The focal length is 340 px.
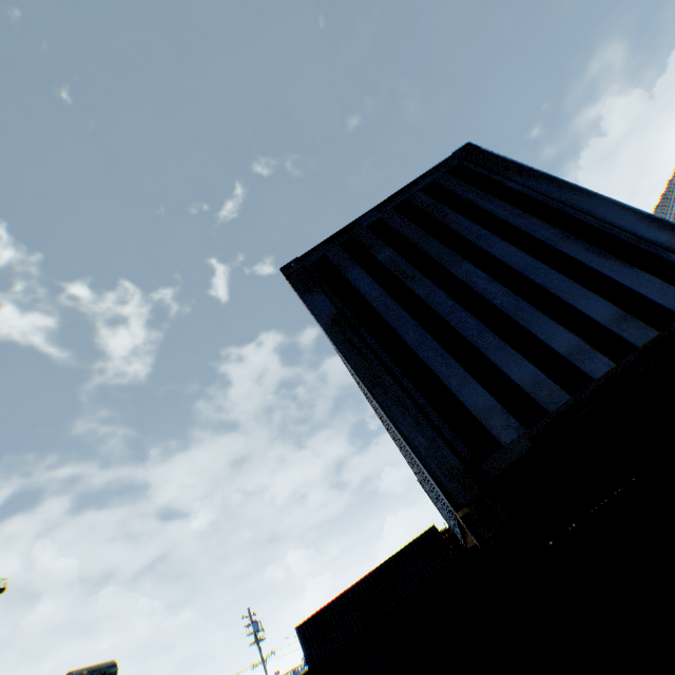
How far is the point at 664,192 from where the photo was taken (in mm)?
32250

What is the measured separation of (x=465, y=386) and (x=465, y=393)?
0.06 meters

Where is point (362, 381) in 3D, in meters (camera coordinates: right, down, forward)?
(0.19, 0.34, 2.65)

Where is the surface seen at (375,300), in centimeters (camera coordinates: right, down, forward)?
(35, -34, 306)

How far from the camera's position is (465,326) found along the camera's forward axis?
264cm

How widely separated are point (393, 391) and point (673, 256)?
2.21 m

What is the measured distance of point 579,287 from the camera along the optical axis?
2510 mm

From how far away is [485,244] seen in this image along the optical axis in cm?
300

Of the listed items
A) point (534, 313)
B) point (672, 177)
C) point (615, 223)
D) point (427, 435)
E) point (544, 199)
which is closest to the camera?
point (427, 435)

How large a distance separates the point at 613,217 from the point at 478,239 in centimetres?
101

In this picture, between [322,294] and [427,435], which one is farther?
[322,294]

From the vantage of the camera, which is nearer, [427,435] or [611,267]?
[427,435]

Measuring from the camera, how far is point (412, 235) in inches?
132

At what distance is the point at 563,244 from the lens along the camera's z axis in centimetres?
275

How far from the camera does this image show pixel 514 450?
2080mm

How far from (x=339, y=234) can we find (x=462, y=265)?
4.62 ft

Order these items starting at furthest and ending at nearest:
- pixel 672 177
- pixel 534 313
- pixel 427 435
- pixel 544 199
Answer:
pixel 672 177 > pixel 544 199 > pixel 534 313 > pixel 427 435

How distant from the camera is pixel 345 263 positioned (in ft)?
11.3

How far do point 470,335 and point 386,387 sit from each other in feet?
2.49

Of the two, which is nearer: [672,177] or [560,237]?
[560,237]

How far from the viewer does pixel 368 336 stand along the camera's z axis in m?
2.87

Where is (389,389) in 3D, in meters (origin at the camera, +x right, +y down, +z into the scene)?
(0.39, 0.39, 2.54)

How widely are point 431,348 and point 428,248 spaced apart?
1.09 metres
